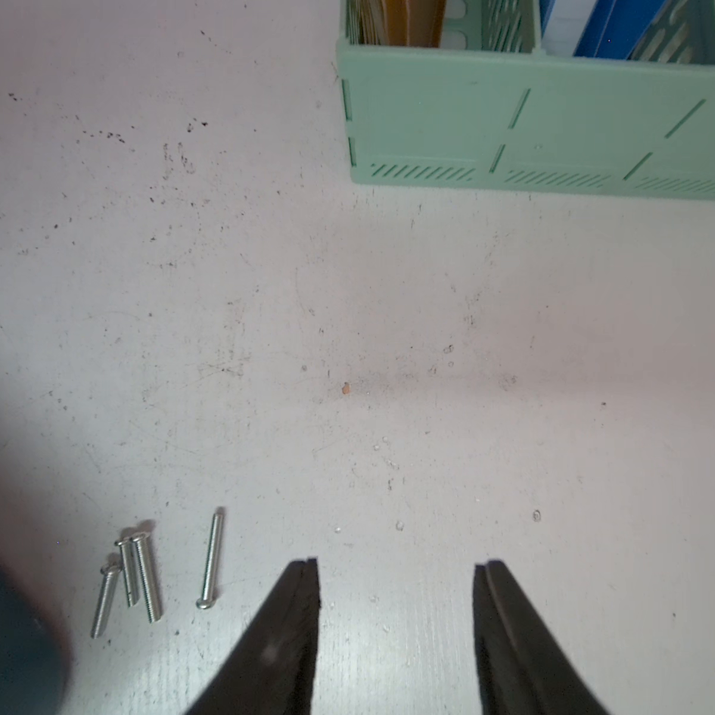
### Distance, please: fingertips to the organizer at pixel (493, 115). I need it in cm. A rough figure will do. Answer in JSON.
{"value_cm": 19}

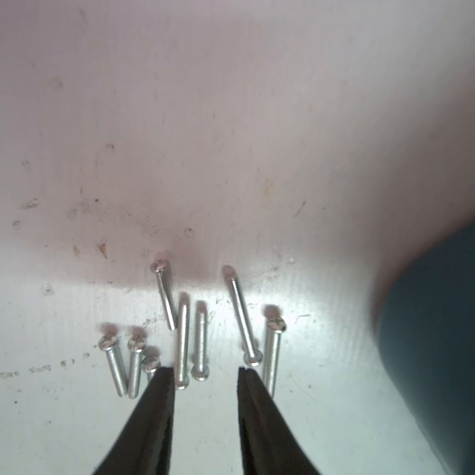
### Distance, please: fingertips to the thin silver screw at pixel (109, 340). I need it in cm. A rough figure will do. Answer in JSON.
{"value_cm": 5}

